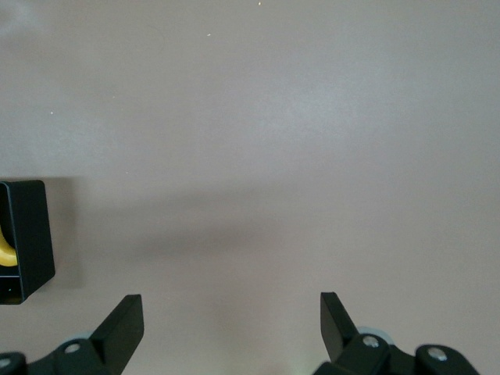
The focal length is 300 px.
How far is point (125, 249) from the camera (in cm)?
66.1
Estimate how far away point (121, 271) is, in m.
0.67
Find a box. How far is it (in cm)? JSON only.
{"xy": [27, 235], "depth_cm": 59.4}
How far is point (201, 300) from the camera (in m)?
0.67
